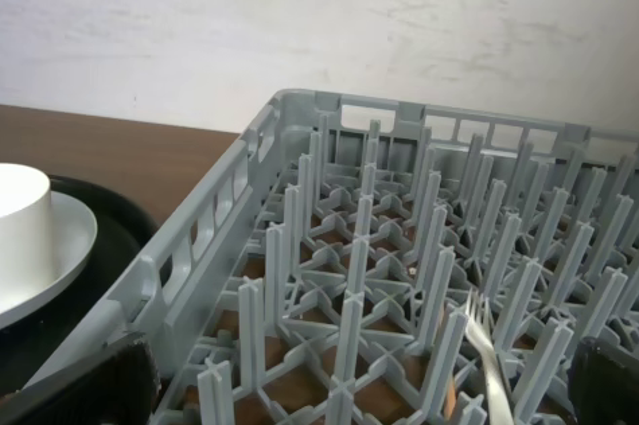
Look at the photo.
To slip past the fork @ (x=478, y=311) without contact, should the gripper travel along the right or left part of the frame?
Answer:
Left.
Sideways bump of the fork @ (x=478, y=311) with the gripper: trailing edge is left or right, camera view?
Answer:
Left.
